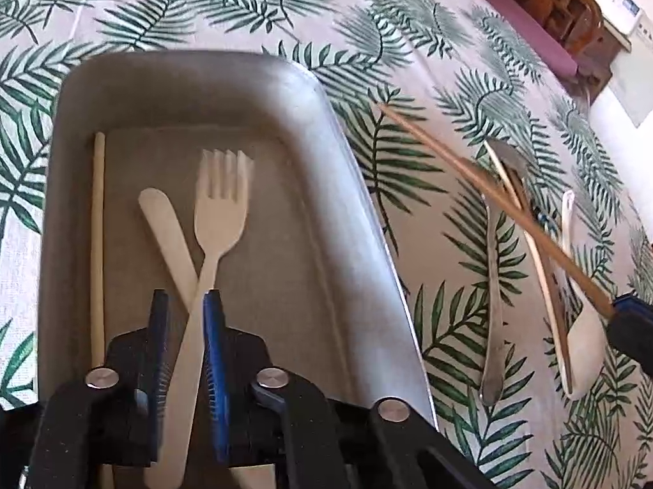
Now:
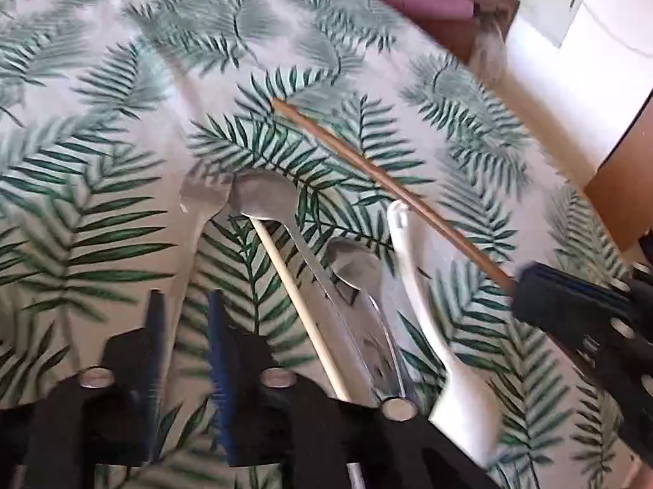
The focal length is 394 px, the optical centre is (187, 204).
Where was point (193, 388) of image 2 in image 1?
[468, 277]
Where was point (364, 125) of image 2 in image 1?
[533, 132]
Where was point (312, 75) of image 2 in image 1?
[497, 83]
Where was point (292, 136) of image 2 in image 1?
[495, 122]
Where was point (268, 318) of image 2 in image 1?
[502, 240]
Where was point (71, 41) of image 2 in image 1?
out of view
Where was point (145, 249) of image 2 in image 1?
[426, 168]
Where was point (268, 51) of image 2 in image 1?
[465, 53]
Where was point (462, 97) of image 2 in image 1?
[584, 136]
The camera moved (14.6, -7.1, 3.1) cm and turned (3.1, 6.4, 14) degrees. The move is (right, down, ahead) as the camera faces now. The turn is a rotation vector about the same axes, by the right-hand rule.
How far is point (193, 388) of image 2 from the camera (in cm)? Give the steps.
In image 1: (468, 277)
Lens distortion: too large to triangulate
Estimated depth ≈ 16.8 cm
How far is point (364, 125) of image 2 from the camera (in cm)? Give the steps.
In image 1: (533, 132)
Lens distortion: too large to triangulate
Estimated depth ≈ 28.0 cm
